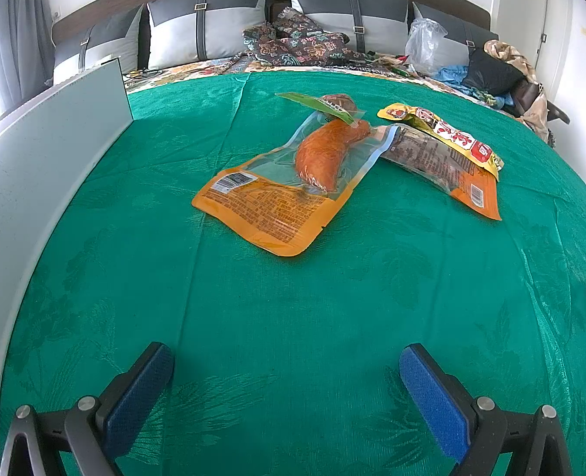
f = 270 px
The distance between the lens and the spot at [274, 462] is 7.4 cm.
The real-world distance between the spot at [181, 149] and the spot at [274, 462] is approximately 24.5 cm.
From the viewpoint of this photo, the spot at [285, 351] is 10.7 cm away.
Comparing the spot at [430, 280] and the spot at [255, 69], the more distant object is the spot at [255, 69].
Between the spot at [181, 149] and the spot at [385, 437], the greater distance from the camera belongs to the spot at [181, 149].
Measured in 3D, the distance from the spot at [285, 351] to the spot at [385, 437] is 5.8 cm.
